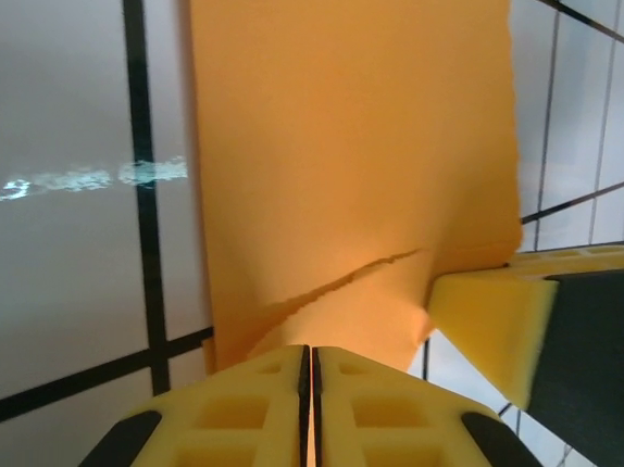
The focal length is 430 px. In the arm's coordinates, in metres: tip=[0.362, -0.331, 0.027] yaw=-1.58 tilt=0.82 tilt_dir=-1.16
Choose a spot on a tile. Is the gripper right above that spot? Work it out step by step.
Tile: pixel (54, 434)
Spot straight below the gripper: (266, 341)
Gap right in the picture ≈ -0.046 m
Gap up in the picture ≈ -0.002 m
Picture right, in the arm's axes = (cos(yaw), sin(yaw)) = (cos(-1.58), sin(-1.58)) = (-0.009, -1.000)
Picture up, in the arm's axes = (-sin(yaw), cos(yaw)) = (1.000, -0.009)
Move = gap right · picture right + gap up · picture up = -0.046 · (-0.009, -1.000) + (-0.002) · (1.000, -0.009) = (-0.002, 0.046) m
Goal = tip + move = (0.362, -0.331) + (-0.002, 0.046) = (0.360, -0.285) m
Length of the move = √((-0.002)² + 0.046²) = 0.046 m
Lined up (within 0.02 m)? 0.046 ≥ 0.02, so no
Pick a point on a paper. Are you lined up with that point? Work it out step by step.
Paper: pixel (354, 78)
Spot straight below the gripper: (266, 341)
Gap right in the picture ≈ 0.028 m
Gap up in the picture ≈ 0.064 m
Picture right, in the arm's axes = (cos(yaw), sin(yaw)) = (cos(-1.58), sin(-1.58)) = (-0.009, -1.000)
Picture up, in the arm's axes = (-sin(yaw), cos(yaw)) = (1.000, -0.009)
Move = gap right · picture right + gap up · picture up = 0.028 · (-0.009, -1.000) + 0.064 · (1.000, -0.009) = (0.064, -0.029) m
Goal = tip + move = (0.362, -0.331) + (0.064, -0.029) = (0.426, -0.360) m
Length of the move = √(0.064² + (-0.029)²) = 0.070 m
Lined up (within 0.02 m)? 0.070 ≥ 0.02, so no
